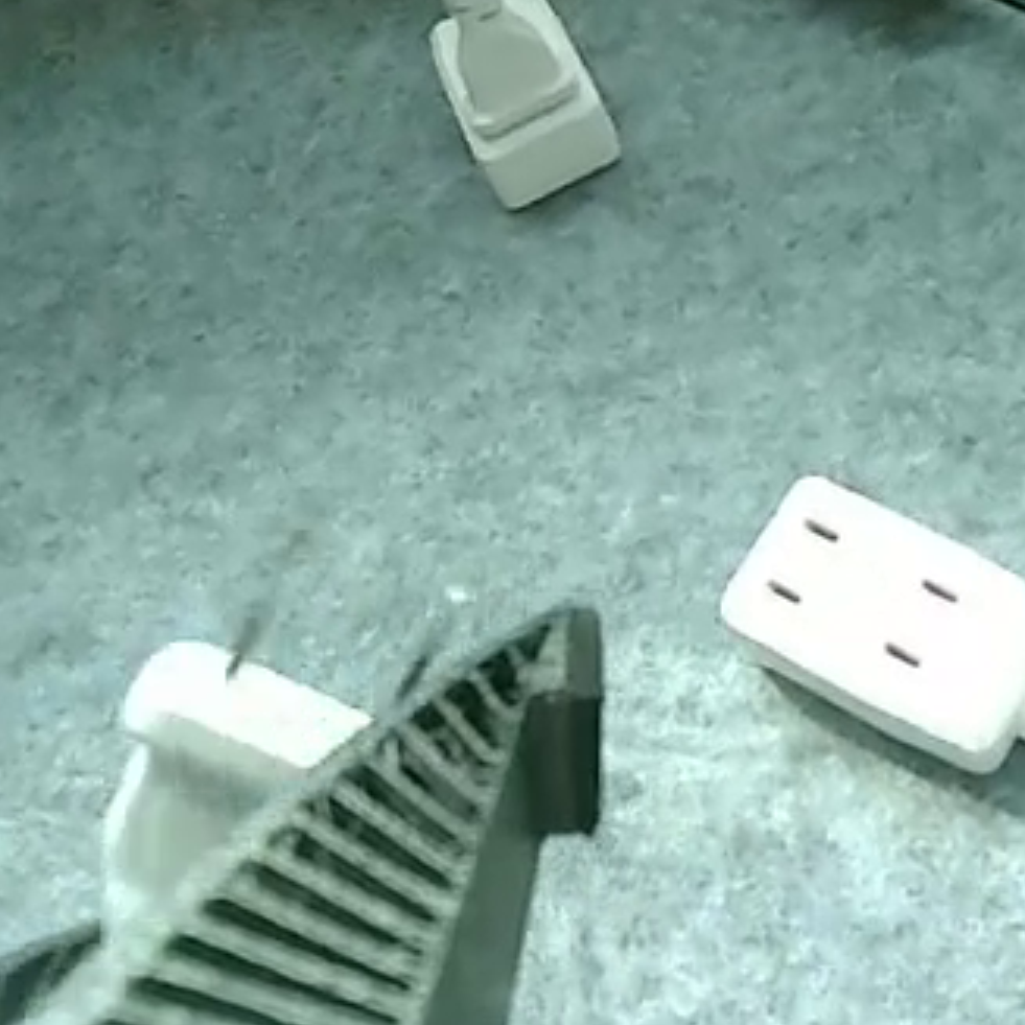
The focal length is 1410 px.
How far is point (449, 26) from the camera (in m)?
0.320
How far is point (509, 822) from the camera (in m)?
0.094
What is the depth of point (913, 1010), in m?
0.207
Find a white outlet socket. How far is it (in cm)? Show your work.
Position in the image: (891, 622)
Edge pixels: (864, 720), (963, 545)
Apparent span = √((963 − 864)² + (720 − 545)²) = 201 px
Real span ≈ 3.1 cm
Depth = focal length × real span / apparent span = 1410 × 3.1 / 201 = 21.7 cm
